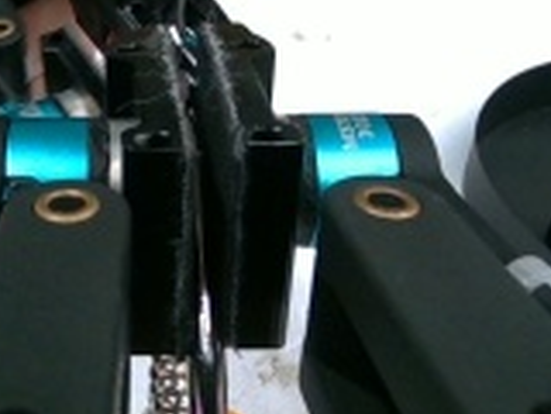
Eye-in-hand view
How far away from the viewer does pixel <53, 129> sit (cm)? 9.4 cm
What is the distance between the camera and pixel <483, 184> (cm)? 32.7 cm
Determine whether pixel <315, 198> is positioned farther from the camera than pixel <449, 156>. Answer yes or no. no
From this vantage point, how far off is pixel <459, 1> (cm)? 48.1 cm
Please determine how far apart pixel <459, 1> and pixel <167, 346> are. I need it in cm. 43.2 cm
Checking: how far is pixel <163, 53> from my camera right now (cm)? 11.0 cm
